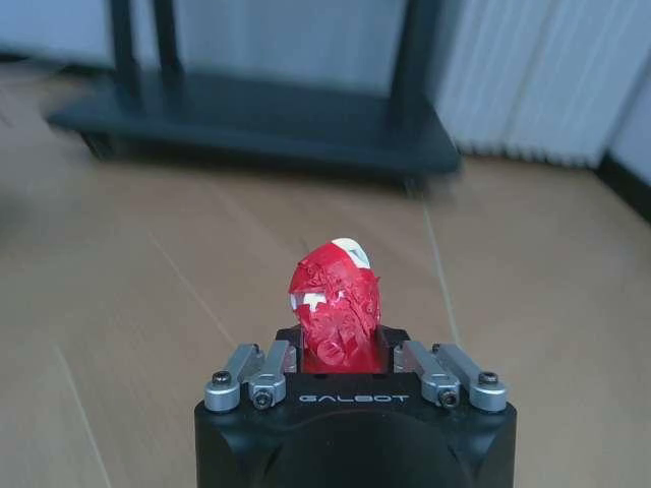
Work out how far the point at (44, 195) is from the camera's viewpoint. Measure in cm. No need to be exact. 50 centimetres.
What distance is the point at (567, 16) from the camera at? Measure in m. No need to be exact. 0.72 metres.
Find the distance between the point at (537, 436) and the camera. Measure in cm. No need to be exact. 32 centimetres.
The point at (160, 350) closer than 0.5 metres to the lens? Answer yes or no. Yes.
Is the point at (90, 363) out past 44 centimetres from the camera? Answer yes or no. No.
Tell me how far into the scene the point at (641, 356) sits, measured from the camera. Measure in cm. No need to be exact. 41 centimetres.
